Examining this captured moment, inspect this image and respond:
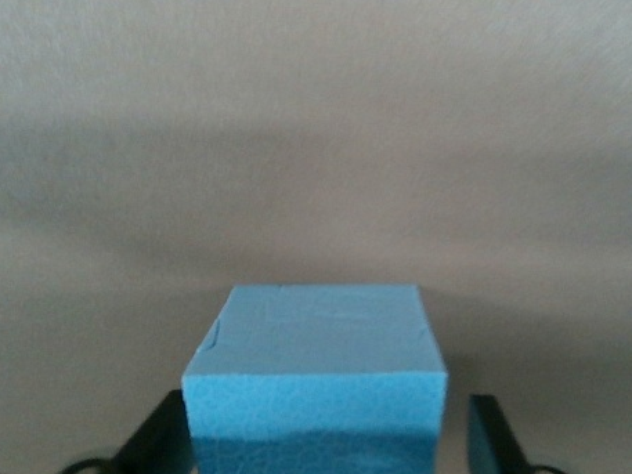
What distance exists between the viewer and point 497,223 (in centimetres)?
15.7

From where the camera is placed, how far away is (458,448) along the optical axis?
179 mm

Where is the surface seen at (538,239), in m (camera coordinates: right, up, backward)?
(0.068, -0.001, -0.158)

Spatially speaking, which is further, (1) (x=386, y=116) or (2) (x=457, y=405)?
(2) (x=457, y=405)

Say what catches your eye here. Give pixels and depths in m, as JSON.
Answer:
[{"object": "small matte sky-blue cube", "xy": [317, 426], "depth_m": 0.123}]

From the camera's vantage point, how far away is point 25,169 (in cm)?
16.5

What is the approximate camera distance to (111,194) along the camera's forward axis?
0.165m

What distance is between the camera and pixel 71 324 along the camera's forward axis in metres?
0.172

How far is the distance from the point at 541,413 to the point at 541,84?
106 millimetres

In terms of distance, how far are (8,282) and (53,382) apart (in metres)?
0.034

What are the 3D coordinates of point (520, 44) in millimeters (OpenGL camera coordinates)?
(56, 53, -141)

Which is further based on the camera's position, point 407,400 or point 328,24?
point 328,24

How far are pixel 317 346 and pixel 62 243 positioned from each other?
0.283 feet

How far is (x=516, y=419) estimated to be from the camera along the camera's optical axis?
0.571 ft

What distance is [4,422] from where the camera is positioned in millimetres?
180

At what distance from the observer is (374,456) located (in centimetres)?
12.4

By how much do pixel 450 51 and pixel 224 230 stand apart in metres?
0.084
